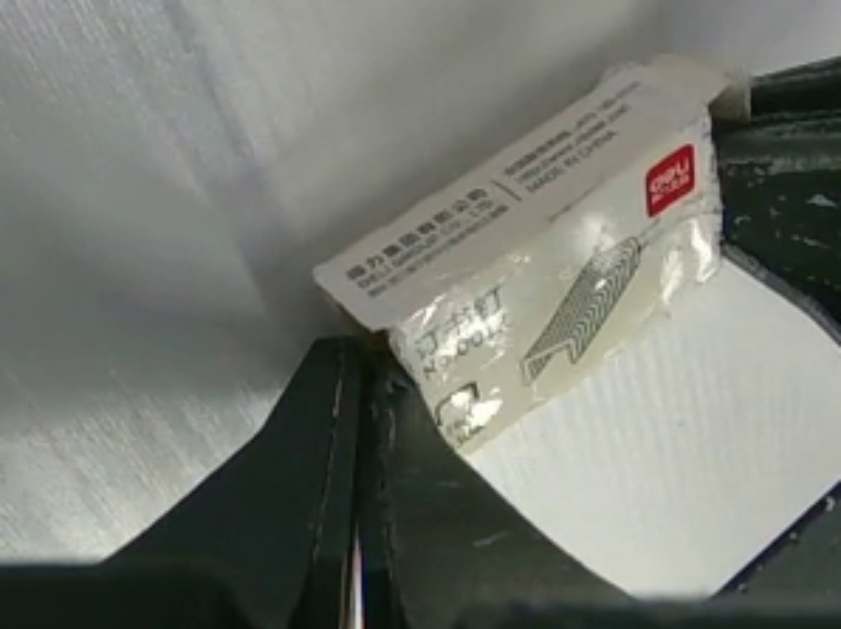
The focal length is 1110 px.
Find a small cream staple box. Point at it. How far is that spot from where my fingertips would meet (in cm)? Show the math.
Where the fingertips would meet: pixel (354, 378), depth ≈ 14.9 cm
Small cream staple box: pixel (543, 260), depth ≈ 13.4 cm
Forward = object depth - fingertip depth = 13.4 - 14.9 = -1.5 cm
Right of the fingertips ≈ 2.3 cm
Down from the fingertips ≈ -1.6 cm
Straight-line distance = √(forward² + right² + down²) = √((-1.5)² + 2.3² + (-1.6)²) = 3.2 cm
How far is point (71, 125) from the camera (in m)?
0.112
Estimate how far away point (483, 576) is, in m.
0.075
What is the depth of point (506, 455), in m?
0.183
